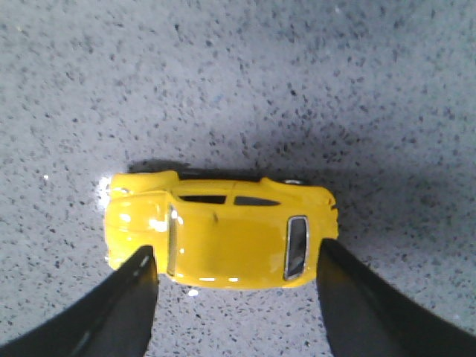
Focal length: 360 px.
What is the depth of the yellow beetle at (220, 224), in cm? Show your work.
Real span ≈ 4.4 cm
Edges: (216, 287), (224, 180)
Apparent span = √((224 - 216)² + (287 - 180)²) = 107 px
Depth = focal length · real span / apparent span = 360 · 4.4 / 107 = 14.8 cm
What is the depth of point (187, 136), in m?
0.169
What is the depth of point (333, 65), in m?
0.159
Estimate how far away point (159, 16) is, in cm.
16.4
